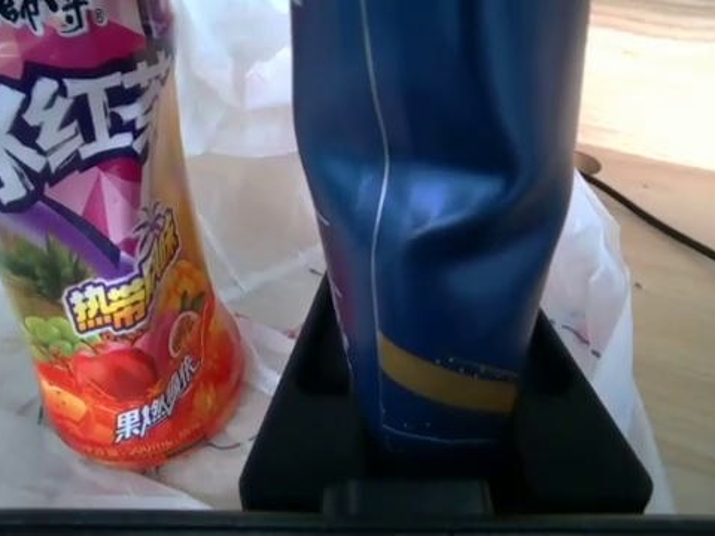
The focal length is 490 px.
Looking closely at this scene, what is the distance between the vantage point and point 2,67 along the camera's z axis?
83 mm

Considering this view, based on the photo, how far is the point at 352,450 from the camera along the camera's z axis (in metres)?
0.072

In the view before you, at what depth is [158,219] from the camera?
12.2cm

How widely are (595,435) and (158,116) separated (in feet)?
0.349

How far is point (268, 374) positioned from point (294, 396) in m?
0.117

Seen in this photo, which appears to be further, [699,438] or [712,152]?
[712,152]

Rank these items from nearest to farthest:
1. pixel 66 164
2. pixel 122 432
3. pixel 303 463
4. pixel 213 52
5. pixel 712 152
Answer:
pixel 303 463 → pixel 66 164 → pixel 122 432 → pixel 213 52 → pixel 712 152

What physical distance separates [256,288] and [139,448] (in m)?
0.091

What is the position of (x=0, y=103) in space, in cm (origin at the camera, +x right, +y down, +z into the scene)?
(-6.2, -2.9, 8.7)

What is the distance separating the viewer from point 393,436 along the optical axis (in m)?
0.071

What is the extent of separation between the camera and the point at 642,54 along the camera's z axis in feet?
1.105

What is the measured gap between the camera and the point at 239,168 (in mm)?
265

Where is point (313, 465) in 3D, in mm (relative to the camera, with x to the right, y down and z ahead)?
(-6, 28, 70)

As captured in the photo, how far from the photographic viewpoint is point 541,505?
64mm

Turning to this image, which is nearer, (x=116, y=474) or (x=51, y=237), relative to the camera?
(x=51, y=237)

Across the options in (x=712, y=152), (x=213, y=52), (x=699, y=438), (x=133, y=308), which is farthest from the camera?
(x=712, y=152)

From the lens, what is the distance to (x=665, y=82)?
340 mm

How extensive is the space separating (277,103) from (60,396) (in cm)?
16.4

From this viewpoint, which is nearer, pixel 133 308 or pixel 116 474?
pixel 133 308

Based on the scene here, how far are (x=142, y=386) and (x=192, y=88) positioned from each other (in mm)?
160

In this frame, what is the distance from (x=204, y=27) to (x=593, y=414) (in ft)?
0.758

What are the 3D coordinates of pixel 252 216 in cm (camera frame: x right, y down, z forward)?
(-5.6, -2.7, 25.9)

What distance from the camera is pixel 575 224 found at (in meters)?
0.198
